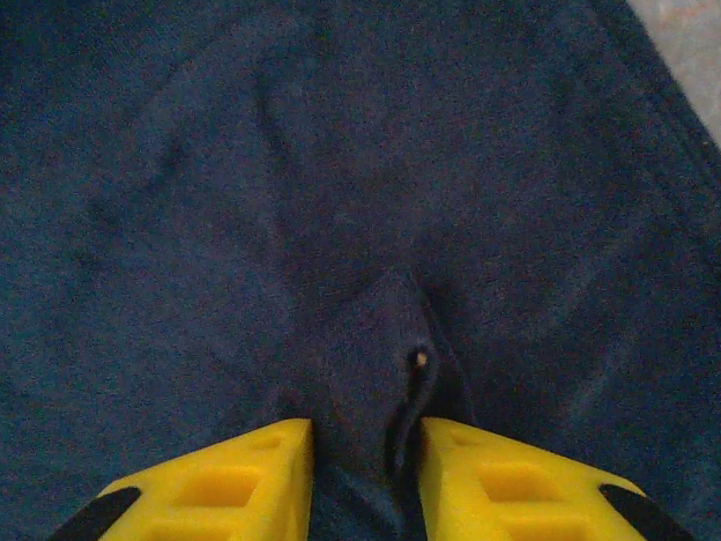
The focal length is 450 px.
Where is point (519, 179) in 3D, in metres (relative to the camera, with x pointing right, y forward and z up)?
(0.030, 0.084, 0.017)

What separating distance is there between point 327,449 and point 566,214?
0.217 feet

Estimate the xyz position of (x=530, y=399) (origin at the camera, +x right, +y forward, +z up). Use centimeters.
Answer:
(3.4, 8.9, -2.5)

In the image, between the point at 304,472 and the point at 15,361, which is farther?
the point at 15,361

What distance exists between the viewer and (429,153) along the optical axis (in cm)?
8.7

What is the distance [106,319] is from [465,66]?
0.09 metres

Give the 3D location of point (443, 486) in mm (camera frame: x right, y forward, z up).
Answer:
(13, 70, -33)

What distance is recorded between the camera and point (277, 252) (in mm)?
94

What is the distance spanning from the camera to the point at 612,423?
0.284 feet

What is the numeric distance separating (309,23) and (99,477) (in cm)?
11.4

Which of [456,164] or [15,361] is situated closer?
[456,164]

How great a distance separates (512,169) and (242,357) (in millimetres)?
68

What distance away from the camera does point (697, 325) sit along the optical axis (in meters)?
0.08

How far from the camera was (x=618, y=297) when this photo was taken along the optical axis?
0.273 feet

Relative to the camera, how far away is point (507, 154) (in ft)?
0.28

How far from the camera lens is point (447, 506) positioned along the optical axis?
0.223ft

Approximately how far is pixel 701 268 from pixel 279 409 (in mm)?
87

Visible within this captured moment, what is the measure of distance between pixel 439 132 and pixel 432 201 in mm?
13

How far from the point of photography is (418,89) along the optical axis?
0.281 ft

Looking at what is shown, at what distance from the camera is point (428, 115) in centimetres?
8.6
